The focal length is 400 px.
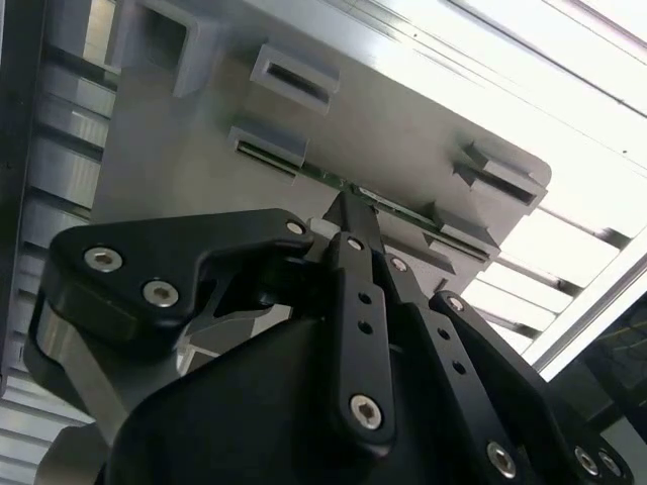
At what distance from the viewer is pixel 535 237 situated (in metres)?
0.234

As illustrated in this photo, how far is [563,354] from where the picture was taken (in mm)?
275

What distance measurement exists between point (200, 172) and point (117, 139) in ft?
0.144

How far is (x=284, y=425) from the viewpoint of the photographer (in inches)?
2.55

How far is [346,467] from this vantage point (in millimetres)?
61

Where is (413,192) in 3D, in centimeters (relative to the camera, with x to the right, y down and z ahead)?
(4.9, -2.5, 21.3)

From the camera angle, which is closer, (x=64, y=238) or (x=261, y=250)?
(x=64, y=238)

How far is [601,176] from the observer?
0.706 ft

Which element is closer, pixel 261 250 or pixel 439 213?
pixel 261 250

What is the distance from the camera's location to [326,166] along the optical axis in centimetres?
20.6

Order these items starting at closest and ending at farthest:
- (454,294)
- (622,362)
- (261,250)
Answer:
(261,250) → (454,294) → (622,362)

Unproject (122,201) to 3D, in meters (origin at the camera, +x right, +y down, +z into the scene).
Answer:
(-0.109, -0.021, 0.219)

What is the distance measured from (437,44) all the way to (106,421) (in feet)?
0.626

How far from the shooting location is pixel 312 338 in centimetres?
8.6

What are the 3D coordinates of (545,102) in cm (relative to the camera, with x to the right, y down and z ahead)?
(11.1, -6.8, 19.6)

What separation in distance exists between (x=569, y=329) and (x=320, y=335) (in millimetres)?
250

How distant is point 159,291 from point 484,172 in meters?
0.165

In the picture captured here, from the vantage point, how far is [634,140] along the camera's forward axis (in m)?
0.206

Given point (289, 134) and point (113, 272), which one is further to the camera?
point (289, 134)

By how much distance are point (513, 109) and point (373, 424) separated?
0.185 m

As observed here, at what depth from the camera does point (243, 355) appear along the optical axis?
0.074 meters

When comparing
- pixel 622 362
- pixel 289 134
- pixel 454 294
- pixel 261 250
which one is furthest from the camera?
pixel 622 362

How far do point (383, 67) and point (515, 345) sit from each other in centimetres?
20.4
